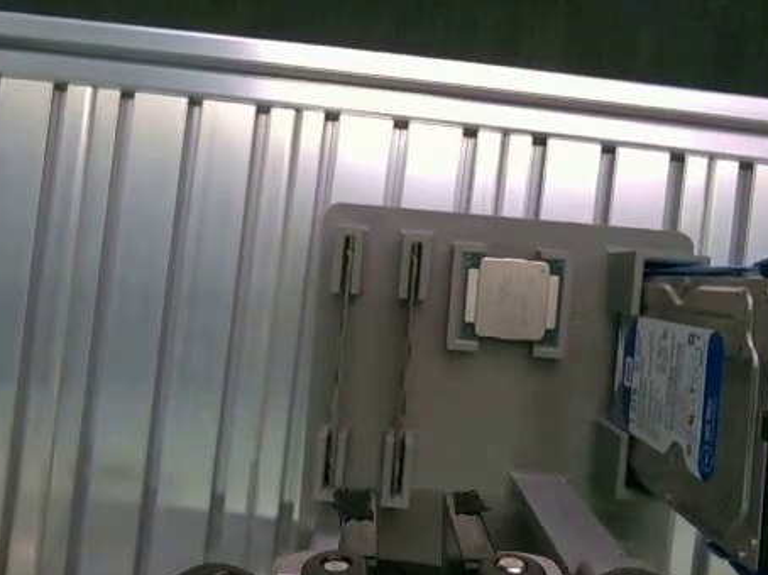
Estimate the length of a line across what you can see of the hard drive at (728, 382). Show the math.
Physical size ~ 10.3 cm
Endpoints: (707, 539), (744, 274)
Size in pixels = sqrt((744 - 707)**2 + (539 - 274)**2) = 268 px
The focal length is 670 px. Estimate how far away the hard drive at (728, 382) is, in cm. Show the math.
Distance from the camera = focal length * physical size / size in pixels = 670 * 10.3 / 268 = 25.8 cm
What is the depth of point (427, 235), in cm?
35.2
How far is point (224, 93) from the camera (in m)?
0.385
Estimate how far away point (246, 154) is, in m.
0.386
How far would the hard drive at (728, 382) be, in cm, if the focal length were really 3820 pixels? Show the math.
Distance from the camera = focal length * physical size / size in pixels = 3820 * 10.3 / 268 = 146.8 cm
